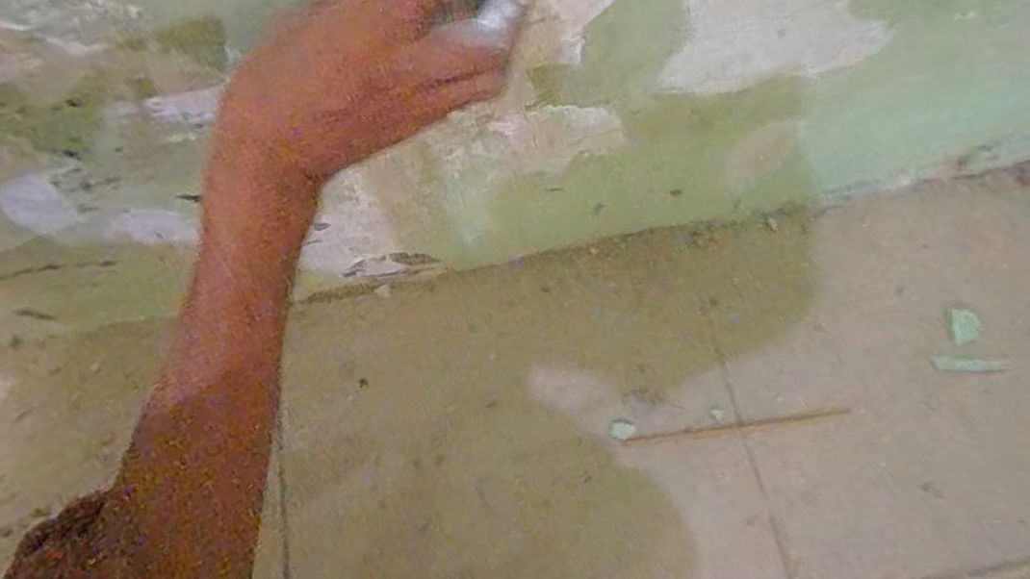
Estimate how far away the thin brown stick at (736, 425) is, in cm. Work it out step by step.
Opposite edges: (621, 444), (851, 411)
Physical span ≈ 19.9 cm
Span in pixels = √((851 - 621)² + (444 - 411)²) = 232 px
Focal length ≈ 650 px
Distance = focal length · physical span / span in pixels = 650 · 19.9 / 232 = 55.8 cm
